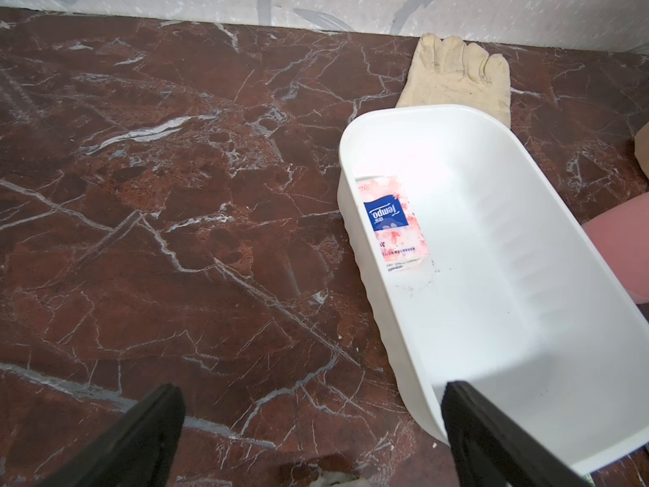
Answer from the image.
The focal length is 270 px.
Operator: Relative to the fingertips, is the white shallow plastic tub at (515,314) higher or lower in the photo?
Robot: higher
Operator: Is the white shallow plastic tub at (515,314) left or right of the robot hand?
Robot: right
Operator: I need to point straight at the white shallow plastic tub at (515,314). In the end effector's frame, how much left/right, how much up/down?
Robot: right by 7 in / down by 3 in
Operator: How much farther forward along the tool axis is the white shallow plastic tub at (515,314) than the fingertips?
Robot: 5 in
